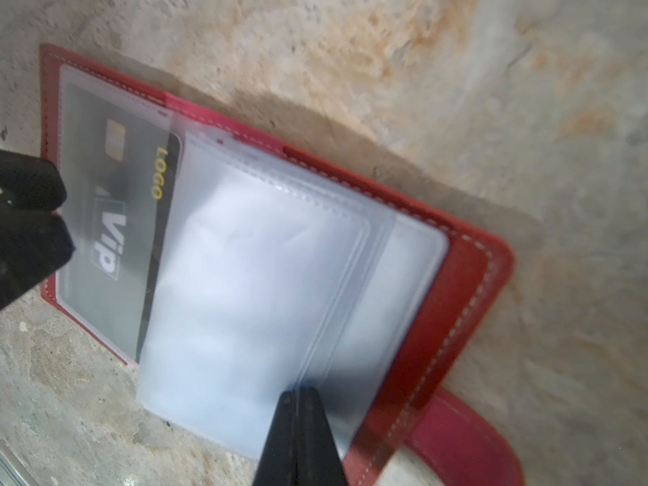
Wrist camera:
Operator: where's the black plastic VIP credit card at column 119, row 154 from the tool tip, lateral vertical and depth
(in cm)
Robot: 6.1 cm left, 6.2 cm up and 4.7 cm forward, gripper frame.
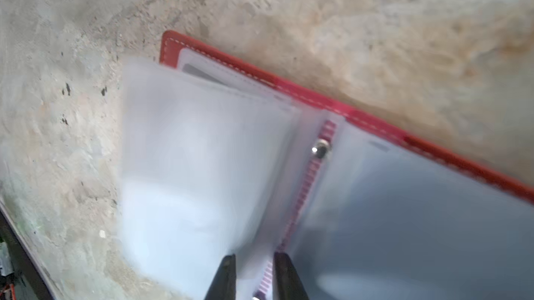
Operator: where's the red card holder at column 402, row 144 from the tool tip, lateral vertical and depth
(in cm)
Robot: 4.5 cm right, 4.9 cm up and 0.2 cm forward, gripper frame.
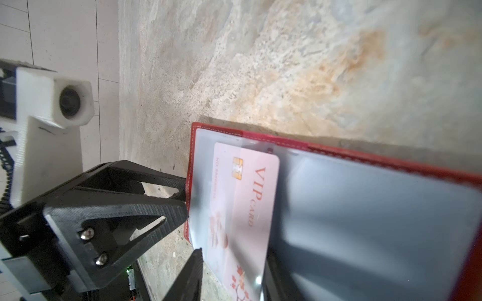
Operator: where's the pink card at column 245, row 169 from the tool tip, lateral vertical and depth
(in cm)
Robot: 0.8 cm right, 4.1 cm up and 2.2 cm forward, gripper frame.
